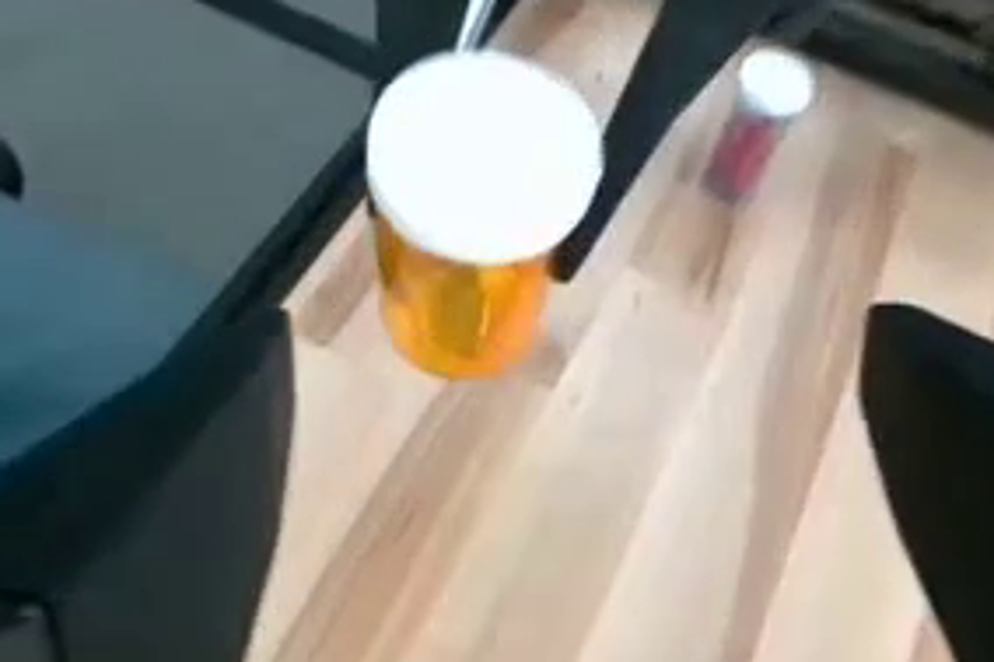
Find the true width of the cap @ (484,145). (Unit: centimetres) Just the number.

4.3

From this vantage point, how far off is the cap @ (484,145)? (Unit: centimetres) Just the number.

21.3

